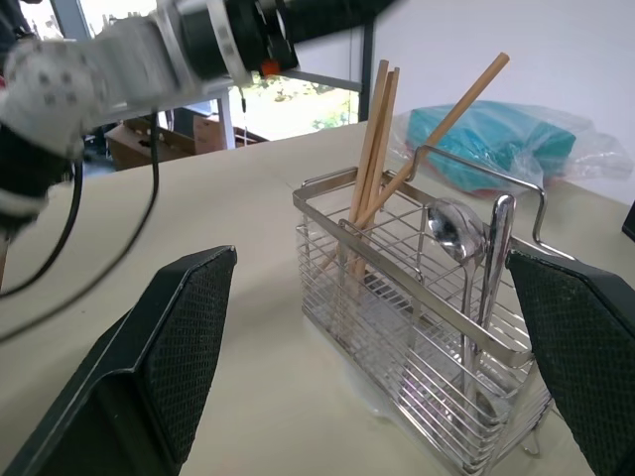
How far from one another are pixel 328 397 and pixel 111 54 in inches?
10.88

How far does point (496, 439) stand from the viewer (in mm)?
220

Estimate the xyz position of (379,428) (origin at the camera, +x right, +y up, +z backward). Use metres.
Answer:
(0.048, -0.137, -0.281)

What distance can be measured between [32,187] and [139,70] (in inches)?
3.98

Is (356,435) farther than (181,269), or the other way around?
(356,435)

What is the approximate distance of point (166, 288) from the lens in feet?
0.235

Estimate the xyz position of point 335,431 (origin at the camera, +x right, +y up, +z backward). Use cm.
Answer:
(1.6, -13.9, -28.1)

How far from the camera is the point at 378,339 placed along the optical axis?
293 mm

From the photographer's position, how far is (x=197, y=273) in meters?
0.077

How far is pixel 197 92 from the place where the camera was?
258 millimetres

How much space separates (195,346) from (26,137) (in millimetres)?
229

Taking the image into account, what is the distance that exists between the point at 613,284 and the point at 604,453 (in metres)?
0.029

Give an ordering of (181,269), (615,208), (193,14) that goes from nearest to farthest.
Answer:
(181,269), (193,14), (615,208)

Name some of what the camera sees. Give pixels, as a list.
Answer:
- wire basket [418, 327]

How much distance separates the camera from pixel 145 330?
0.204ft

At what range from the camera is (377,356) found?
0.983ft

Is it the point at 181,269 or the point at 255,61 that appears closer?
the point at 181,269

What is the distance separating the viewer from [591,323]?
0.227 feet
